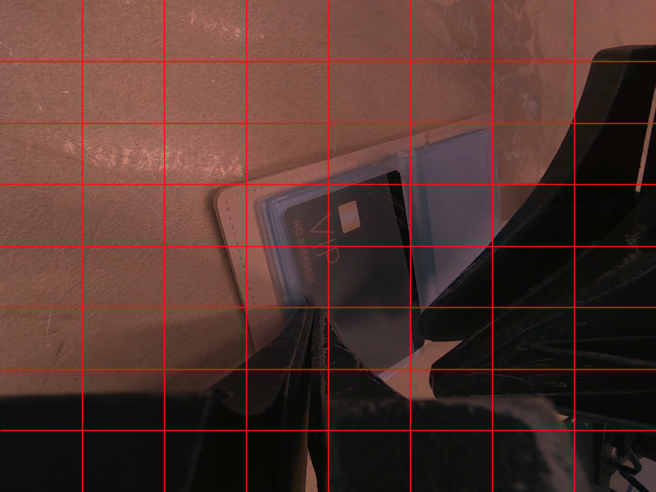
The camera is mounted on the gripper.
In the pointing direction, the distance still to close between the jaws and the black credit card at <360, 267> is 2.4 centimeters.
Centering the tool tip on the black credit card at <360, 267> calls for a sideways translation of 1.9 centimeters right.
